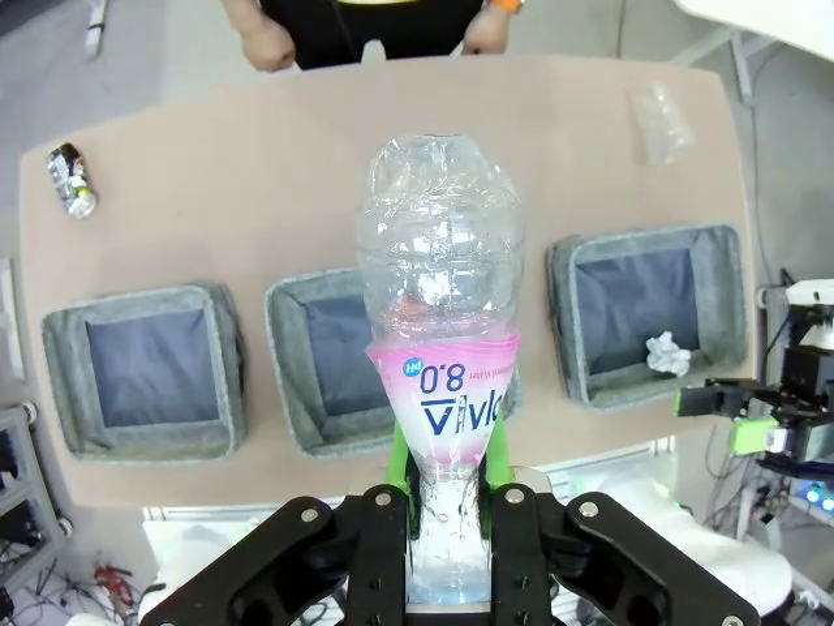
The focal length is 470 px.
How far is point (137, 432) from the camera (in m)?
0.600
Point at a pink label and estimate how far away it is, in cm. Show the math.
Position in the image: (447, 387)
Opposite edges: (443, 344), (454, 460)
Apparent span = √((454 - 443)² + (460 - 344)²) = 117 px
True span ≈ 2.9 cm
Depth = focal length · true span / apparent span = 470 · 2.9 / 117 = 11.6 cm
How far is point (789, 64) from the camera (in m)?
1.538
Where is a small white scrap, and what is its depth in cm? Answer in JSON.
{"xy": [667, 357], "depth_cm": 62.6}
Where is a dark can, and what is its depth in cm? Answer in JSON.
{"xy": [65, 162], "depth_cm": 51.9}
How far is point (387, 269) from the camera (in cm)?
11.7
